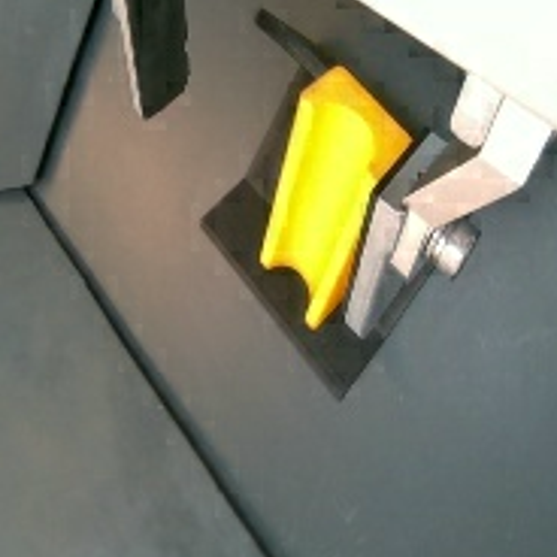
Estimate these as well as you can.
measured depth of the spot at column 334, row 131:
0.221 m.
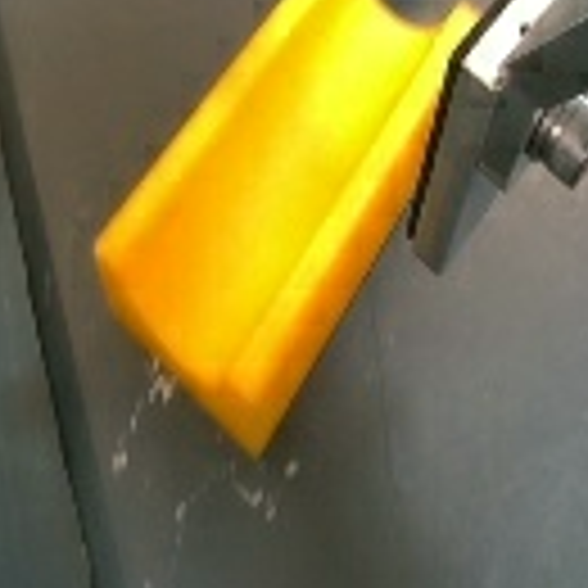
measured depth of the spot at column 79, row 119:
0.208 m.
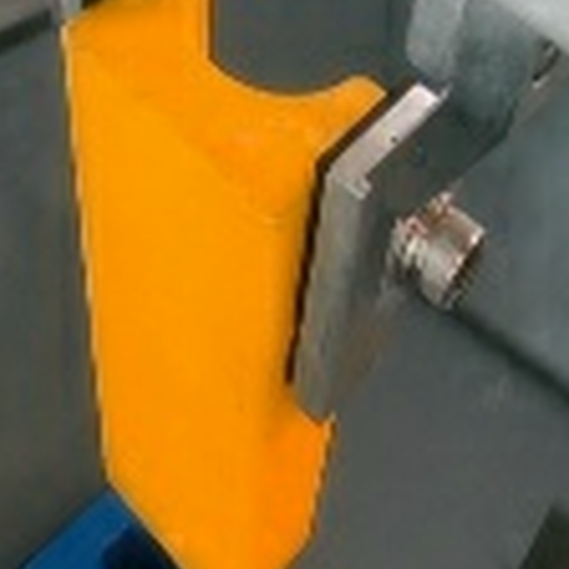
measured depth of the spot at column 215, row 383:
0.134 m.
